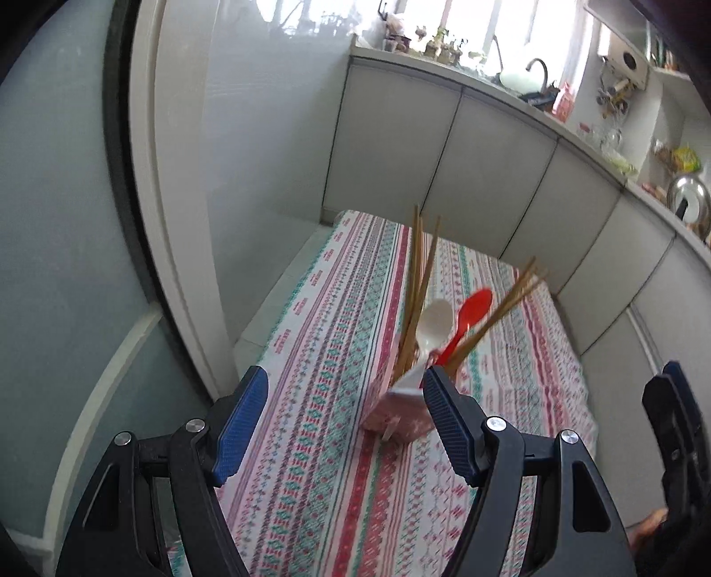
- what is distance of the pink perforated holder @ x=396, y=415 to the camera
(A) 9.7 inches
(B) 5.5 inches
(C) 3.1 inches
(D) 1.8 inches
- (A)
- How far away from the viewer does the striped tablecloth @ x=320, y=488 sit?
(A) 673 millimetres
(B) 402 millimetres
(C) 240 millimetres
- (C)
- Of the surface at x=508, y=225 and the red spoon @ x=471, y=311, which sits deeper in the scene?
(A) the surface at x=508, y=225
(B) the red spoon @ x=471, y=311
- (A)
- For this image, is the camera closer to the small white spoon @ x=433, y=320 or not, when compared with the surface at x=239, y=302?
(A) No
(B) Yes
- (B)
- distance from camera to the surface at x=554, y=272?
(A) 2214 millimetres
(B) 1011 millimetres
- (B)
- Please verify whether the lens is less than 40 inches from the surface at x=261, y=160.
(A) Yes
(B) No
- (A)
